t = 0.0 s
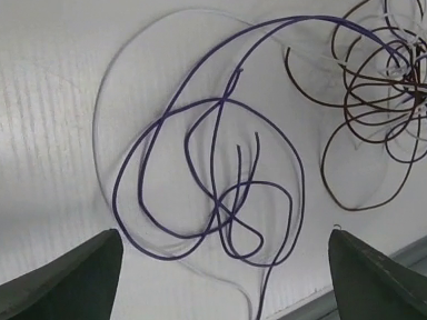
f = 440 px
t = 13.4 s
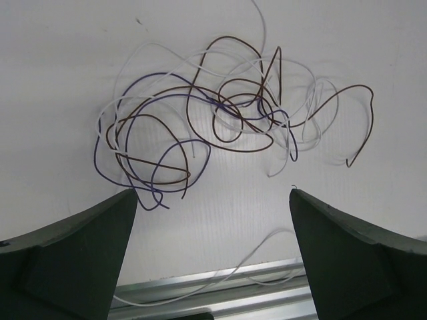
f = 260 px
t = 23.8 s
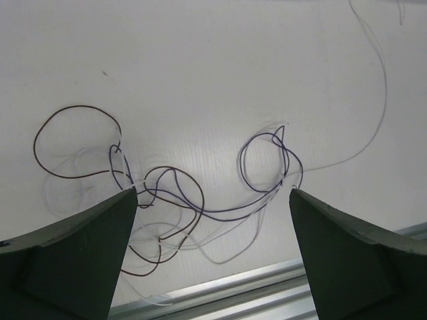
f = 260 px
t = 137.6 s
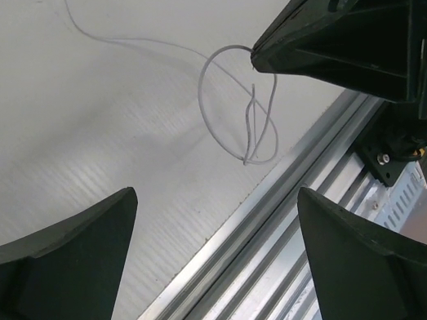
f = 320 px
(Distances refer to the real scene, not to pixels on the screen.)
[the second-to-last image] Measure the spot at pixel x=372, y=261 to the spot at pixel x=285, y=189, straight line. 0.294 metres or so.
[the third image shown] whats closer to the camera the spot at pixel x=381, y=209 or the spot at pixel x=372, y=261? The spot at pixel x=372, y=261 is nearer.
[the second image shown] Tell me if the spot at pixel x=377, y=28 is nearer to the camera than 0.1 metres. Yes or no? no
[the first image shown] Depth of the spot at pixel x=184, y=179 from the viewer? I'd estimate 0.241 metres.
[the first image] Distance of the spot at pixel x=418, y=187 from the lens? About 0.387 metres.
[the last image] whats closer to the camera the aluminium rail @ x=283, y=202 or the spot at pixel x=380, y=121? The aluminium rail @ x=283, y=202 is closer.
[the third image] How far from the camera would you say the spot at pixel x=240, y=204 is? Its depth is about 0.343 metres.
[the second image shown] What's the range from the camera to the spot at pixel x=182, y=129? 0.276 metres.
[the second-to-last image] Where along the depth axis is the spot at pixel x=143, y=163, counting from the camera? The spot at pixel x=143, y=163 sits about 0.316 metres away.
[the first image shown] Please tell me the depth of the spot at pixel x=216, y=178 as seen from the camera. Approximately 0.254 metres.
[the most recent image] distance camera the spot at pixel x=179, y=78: It's about 0.274 metres away.
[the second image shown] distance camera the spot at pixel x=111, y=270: About 0.116 metres.
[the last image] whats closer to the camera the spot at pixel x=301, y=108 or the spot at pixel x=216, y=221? The spot at pixel x=216, y=221.
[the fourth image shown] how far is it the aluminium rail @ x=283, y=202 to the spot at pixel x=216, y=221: It comes to 0.073 metres.
